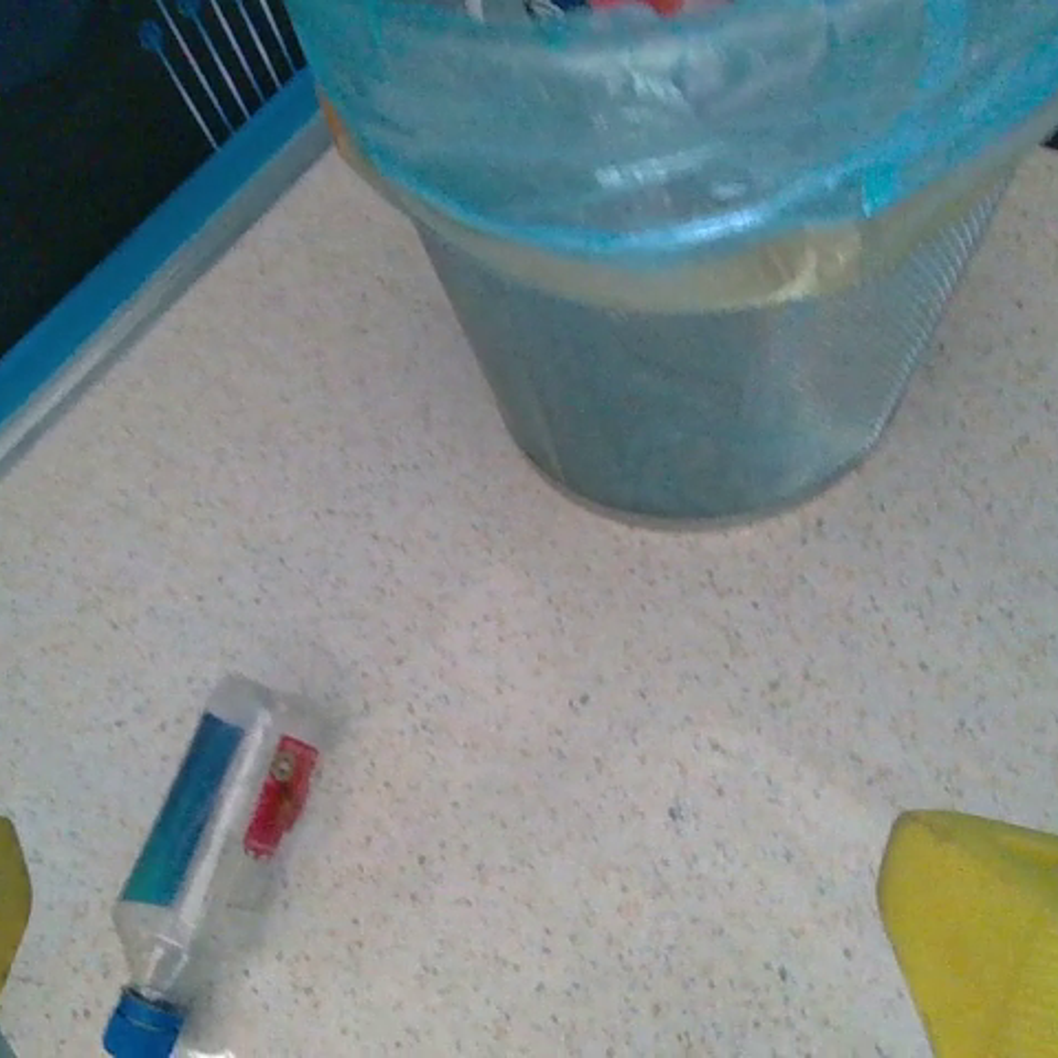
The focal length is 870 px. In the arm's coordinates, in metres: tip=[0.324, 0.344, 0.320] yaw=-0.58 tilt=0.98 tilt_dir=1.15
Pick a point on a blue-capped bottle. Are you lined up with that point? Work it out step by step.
Blue-capped bottle: pixel (197, 856)
Where the gripper would land if it went straight down: (623, 968)
Gap right in the picture: about -0.171 m
Gap up in the picture: about 0.044 m
Picture right, in the arm's axes = (cos(yaw), sin(yaw)) = (cos(-0.58), sin(-0.58)) = (0.836, -0.548)
Picture up, in the arm's axes = (-sin(yaw), cos(yaw)) = (0.548, 0.836)
Move = gap right * picture right + gap up * picture up = -0.171 * (0.836, -0.548) + 0.044 * (0.548, 0.836) = (-0.119, 0.130) m
Goal = tip + move = (0.324, 0.344) + (-0.119, 0.130) = (0.205, 0.474) m
Distance to move = sqrt((-0.119)^2 + 0.130^2) = 0.176 m
Lined up (within 0.02 m)? 0.176 >= 0.02, so no
